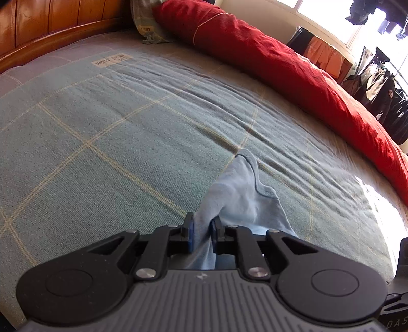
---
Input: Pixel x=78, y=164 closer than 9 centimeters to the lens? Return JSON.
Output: {"value": false}
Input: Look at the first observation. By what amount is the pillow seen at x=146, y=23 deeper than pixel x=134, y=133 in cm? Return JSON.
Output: {"value_cm": 30.4}
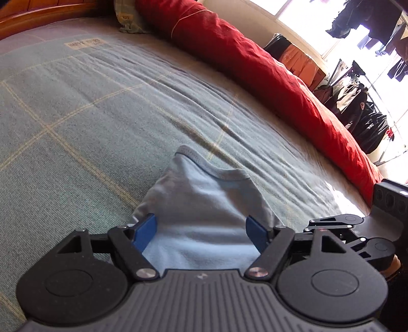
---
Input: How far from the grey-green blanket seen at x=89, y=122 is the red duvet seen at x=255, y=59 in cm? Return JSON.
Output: {"value_cm": 59.2}
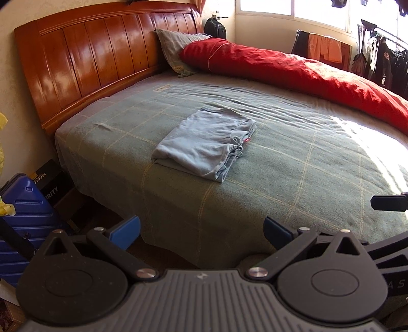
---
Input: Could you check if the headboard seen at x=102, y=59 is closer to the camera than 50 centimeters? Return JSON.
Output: {"value": false}
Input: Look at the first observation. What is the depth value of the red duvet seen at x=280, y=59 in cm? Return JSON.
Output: {"value_cm": 53.9}
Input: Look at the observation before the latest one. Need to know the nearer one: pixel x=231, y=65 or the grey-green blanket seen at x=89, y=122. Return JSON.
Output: {"value": "grey-green blanket seen at x=89, y=122"}
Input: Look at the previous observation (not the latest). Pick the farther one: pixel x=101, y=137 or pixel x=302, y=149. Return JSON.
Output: {"value": "pixel x=302, y=149"}
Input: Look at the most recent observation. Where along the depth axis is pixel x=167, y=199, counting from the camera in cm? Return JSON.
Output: {"value_cm": 40.7}
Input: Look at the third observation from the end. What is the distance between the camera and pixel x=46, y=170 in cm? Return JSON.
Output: {"value_cm": 17.0}
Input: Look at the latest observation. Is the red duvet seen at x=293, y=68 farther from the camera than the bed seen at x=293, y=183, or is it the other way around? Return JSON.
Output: {"value": "red duvet"}
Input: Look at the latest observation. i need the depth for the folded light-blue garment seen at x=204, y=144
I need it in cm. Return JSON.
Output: {"value_cm": 44.9}
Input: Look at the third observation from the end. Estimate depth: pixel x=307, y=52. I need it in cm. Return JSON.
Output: {"value_cm": 124.3}
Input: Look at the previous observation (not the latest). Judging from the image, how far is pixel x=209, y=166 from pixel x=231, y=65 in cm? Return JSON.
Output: {"value_cm": 50.4}
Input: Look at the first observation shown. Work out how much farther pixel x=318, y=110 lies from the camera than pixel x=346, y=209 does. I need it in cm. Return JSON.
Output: {"value_cm": 22.7}
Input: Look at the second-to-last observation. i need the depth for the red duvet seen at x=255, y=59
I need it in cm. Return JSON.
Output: {"value_cm": 55.8}
